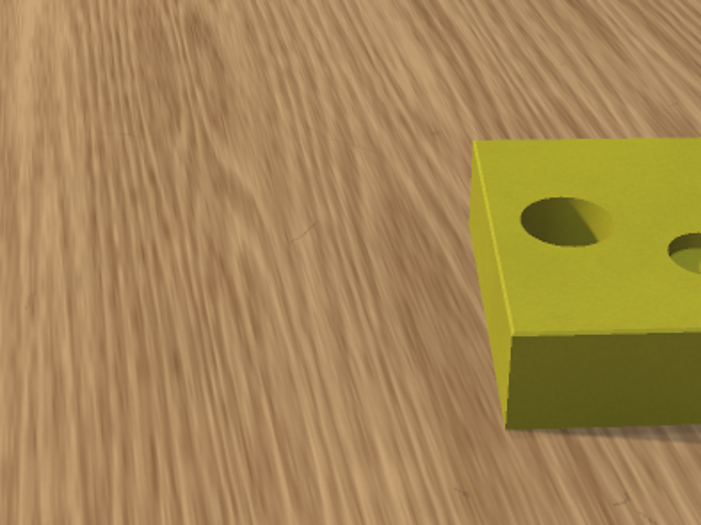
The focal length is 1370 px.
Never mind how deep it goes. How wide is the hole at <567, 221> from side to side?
17 millimeters
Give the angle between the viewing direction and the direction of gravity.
56 degrees
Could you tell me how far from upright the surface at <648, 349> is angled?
0 degrees
